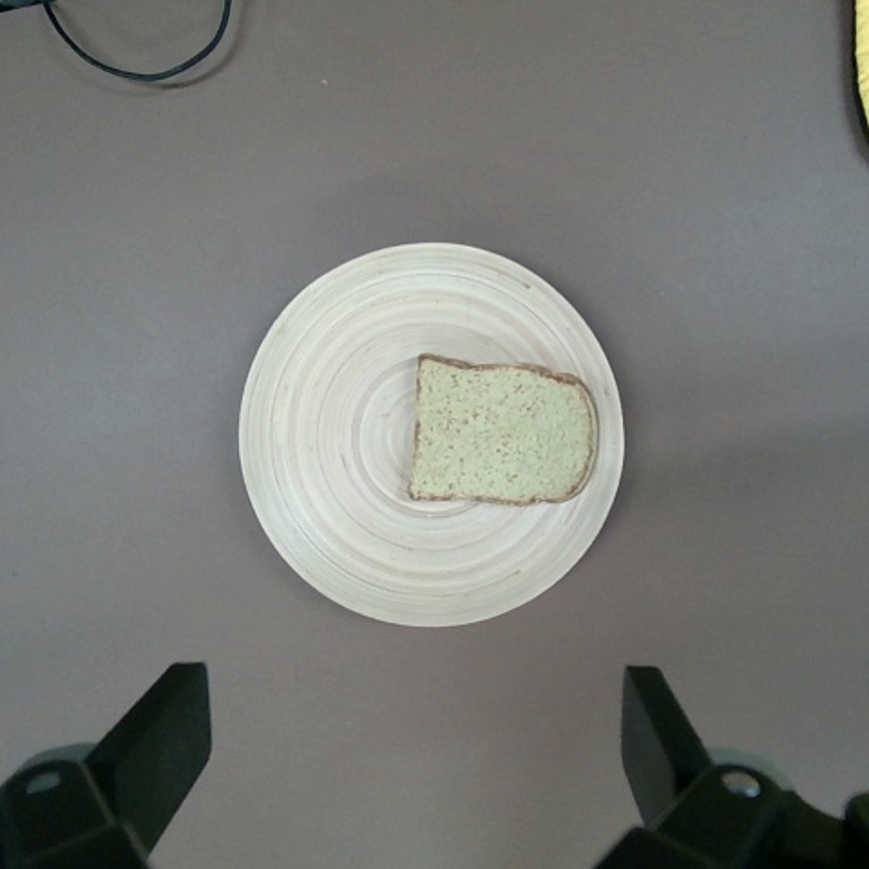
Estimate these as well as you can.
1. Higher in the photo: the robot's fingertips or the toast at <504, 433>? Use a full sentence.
In the photo, the toast at <504, 433> appears higher than the robot's fingertips.
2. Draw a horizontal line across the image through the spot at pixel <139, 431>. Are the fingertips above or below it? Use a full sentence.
In the image, the fingertips are below the spot at pixel <139, 431>.
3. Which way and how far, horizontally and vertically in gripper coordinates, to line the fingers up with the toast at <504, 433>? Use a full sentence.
Aligning the claw with the toast at <504, 433> in the gripper's own frame takes 44 millimeters right and 35 millimeters up.
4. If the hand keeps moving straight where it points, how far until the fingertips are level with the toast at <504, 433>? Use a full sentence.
The gripper's remaining advance to be level with the toast at <504, 433> is 392 millimeters.
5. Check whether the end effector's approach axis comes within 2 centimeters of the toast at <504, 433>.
No.
